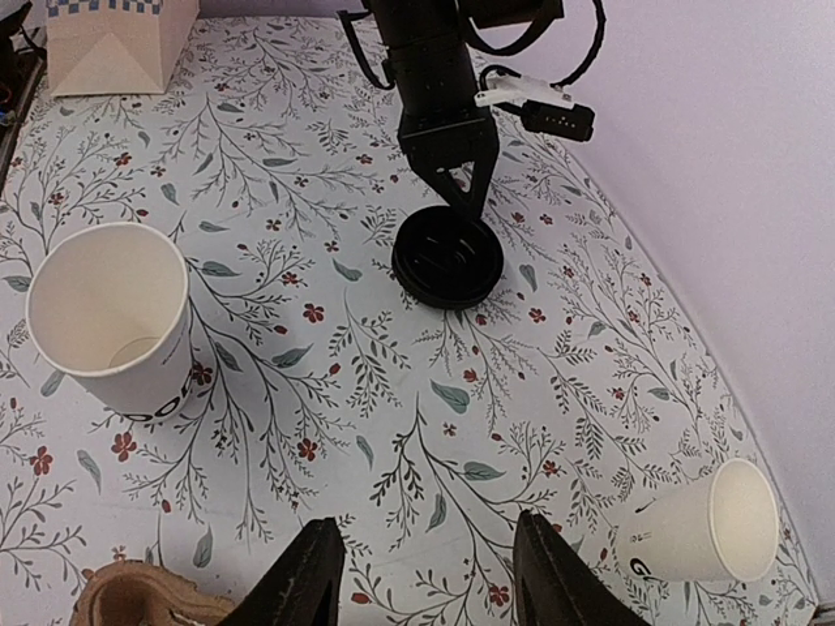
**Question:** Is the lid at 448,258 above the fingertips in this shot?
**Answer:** Yes.

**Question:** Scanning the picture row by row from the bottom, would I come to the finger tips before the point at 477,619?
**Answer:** No.

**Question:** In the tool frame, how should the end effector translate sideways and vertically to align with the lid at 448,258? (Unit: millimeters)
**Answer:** It's 24 mm to the right and 31 mm down in the gripper's frame.

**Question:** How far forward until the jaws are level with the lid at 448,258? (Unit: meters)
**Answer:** Still 0.288 m.

